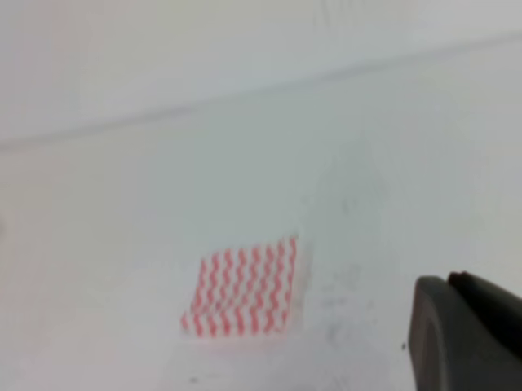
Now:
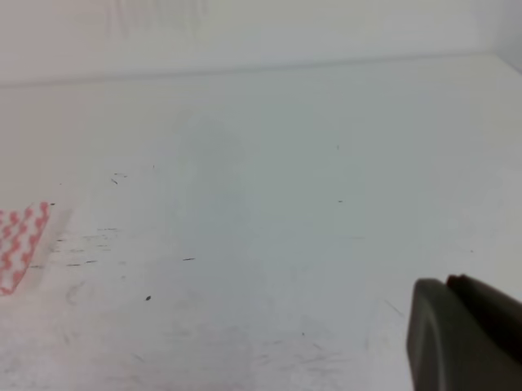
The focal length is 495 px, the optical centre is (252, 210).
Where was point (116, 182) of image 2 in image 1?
[348, 215]
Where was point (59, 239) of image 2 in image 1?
[310, 277]
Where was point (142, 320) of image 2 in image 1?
[400, 371]
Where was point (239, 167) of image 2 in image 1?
[471, 194]
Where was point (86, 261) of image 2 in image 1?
[337, 303]
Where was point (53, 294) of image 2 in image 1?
[316, 336]
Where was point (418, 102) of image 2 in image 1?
out of view
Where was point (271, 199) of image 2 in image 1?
[513, 236]
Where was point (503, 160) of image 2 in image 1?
out of view
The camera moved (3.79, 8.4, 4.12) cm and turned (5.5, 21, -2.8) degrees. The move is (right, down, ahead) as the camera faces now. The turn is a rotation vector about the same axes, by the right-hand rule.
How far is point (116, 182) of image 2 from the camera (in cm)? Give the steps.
In image 1: (348, 215)
Lens distortion: small
Corrected for the turn = (348, 215) rotated by (-5.5, -21, 2.8) degrees = (163, 263)
Disparity in y = 263 - 182 = 81 px
Pixels from centre = 263 - 210 = 53 px
Depth = (focal length × move down - pixels from centre × move ahead) / disparity = (495 × 8.4 - 53 × 4.12) / 81 = (4158 - 218.36) / 81 = 3939.64 / 81 = 48.6 cm
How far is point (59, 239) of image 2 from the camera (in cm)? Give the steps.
In image 1: (310, 277)
Lens distortion: small
Corrected for the turn = (310, 277) rotated by (-5.5, -21, 2.8) degrees = (120, 327)
Disparity in y = 327 - 239 = 88 px
Pixels from centre = 327 - 210 = 117 px
Depth = (focal length × move down - pixels from centre × move ahead) / disparity = (495 × 8.4 - 117 × 4.12) / 88 = (4158 - 482.04) / 88 = 3675.96 / 88 = 41.8 cm
